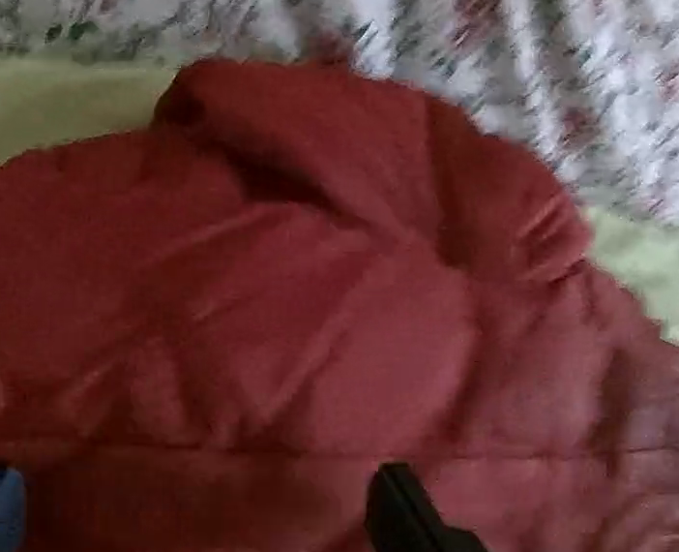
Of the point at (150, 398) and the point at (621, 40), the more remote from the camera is the point at (621, 40).
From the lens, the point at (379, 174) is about 26 centimetres away.
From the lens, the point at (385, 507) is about 11 centimetres away.
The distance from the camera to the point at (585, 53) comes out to 38 centimetres.
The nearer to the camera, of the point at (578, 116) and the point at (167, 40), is the point at (167, 40).
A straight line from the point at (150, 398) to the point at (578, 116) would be 41 centimetres long.
